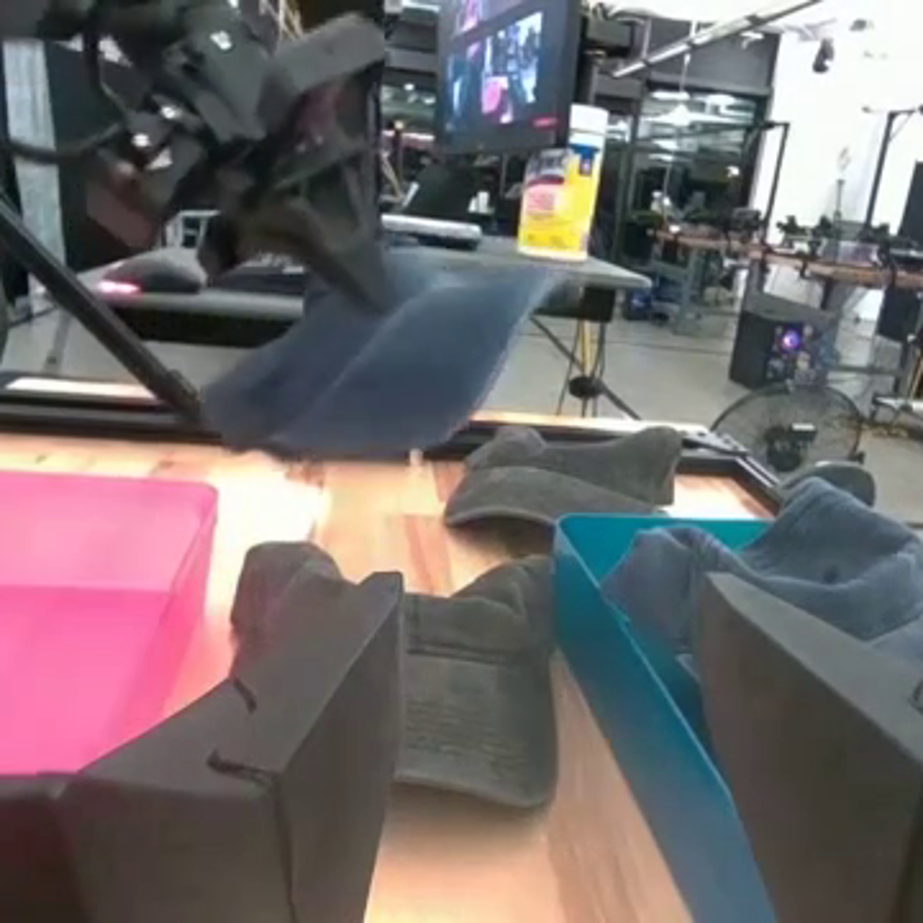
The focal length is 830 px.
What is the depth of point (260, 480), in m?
0.68
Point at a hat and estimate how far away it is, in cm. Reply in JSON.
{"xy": [534, 483], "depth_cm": 61.8}
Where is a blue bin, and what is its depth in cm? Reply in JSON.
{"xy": [637, 683], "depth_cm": 35.2}
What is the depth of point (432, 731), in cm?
32.9
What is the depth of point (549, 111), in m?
1.06
